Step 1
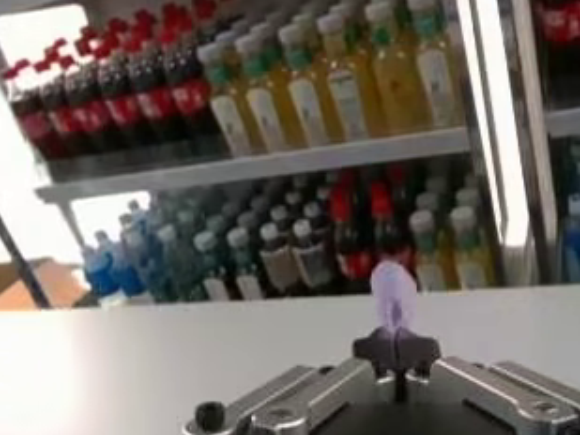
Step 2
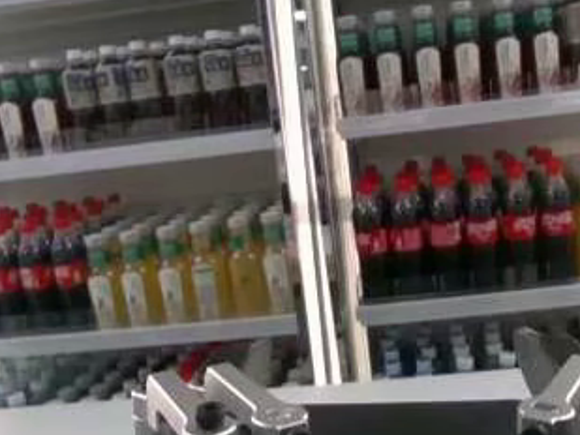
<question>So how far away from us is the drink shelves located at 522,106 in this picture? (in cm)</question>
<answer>109.6 cm.</answer>
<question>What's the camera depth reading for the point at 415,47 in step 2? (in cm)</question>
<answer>117.0 cm.</answer>
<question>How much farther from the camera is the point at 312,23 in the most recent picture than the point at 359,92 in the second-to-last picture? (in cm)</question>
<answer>16.1 cm.</answer>
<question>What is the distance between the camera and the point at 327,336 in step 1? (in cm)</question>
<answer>43.3 cm.</answer>
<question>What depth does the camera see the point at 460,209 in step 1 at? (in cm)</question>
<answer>99.6 cm.</answer>
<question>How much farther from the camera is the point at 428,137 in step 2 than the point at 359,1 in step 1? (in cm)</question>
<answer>45.2 cm.</answer>
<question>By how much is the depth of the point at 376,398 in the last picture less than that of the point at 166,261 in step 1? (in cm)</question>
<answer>65.5 cm.</answer>
